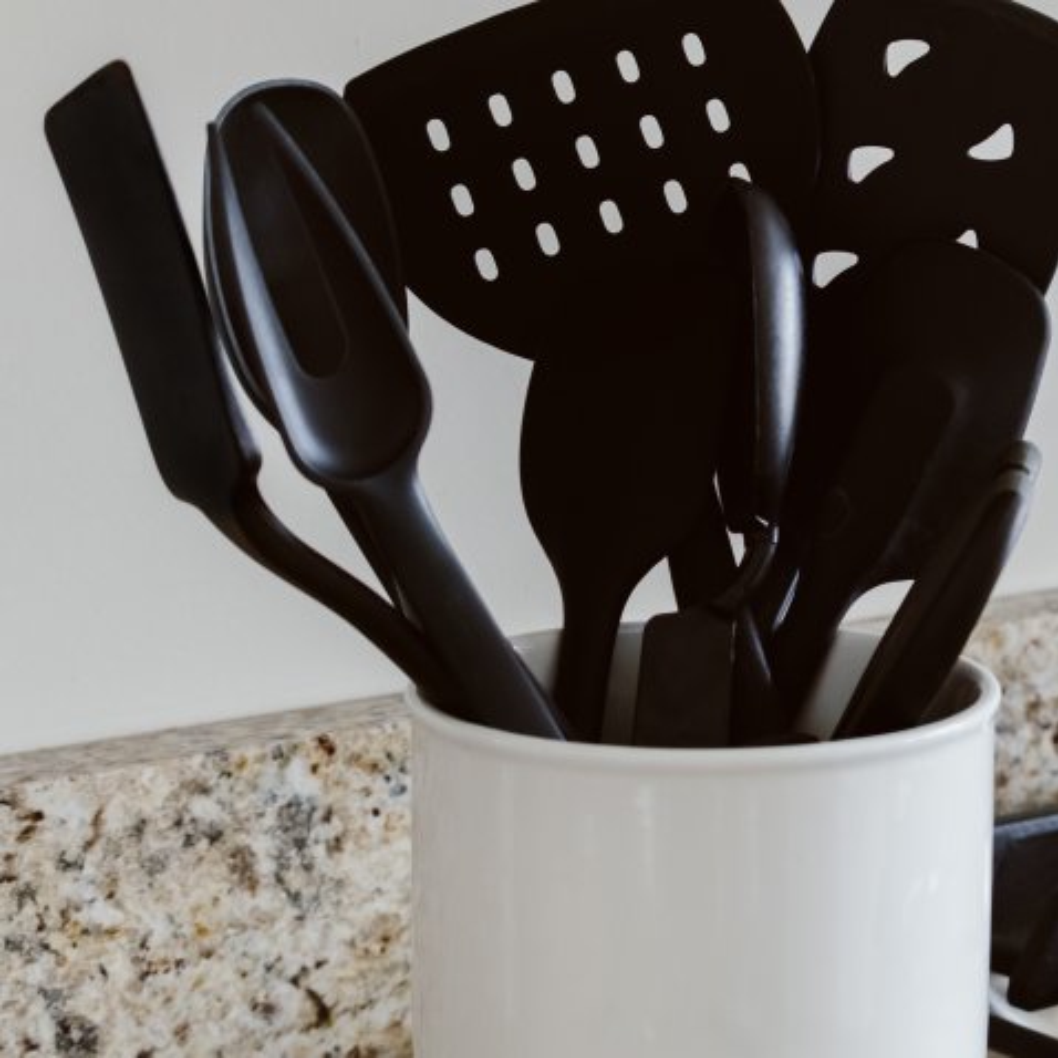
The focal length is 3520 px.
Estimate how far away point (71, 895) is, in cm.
114.3
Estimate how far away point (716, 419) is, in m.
1.033
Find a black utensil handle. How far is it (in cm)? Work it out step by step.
Pixel: (454, 612)
Edge pixels: (372, 479), (543, 738)
Size in pixels = √((543 - 372)² + (738 - 479)²) = 310 px
Physical size ≈ 8.4 cm
Distance = focal length · physical size / size in pixels = 3520 · 8.4 / 310 = 95.4 cm
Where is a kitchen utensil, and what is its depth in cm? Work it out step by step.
Pixel: (348, 390)
Edge pixels: (224, 111), (516, 731)
Size in pixels = √((516 - 224)² + (731 - 111)²) = 685 px
Physical size ≈ 18.1 cm
Distance = focal length · physical size / size in pixels = 3520 · 18.1 / 685 = 93.0 cm
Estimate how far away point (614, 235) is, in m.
1.050
